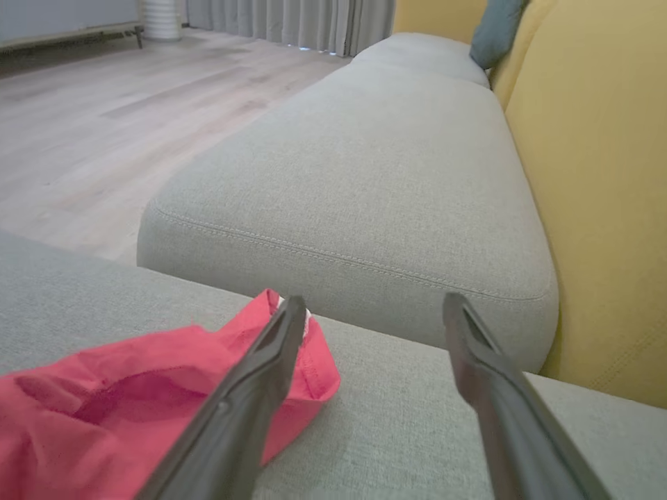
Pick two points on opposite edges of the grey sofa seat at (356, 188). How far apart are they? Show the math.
True size ≈ 50.4 cm
Endpoints: (210, 149), (545, 239)
Apparent size = sqrt((545 - 210)^2 + (239 - 149)^2) = 347 px
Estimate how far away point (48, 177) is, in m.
1.007
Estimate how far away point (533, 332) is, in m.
0.404
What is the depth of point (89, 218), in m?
0.891
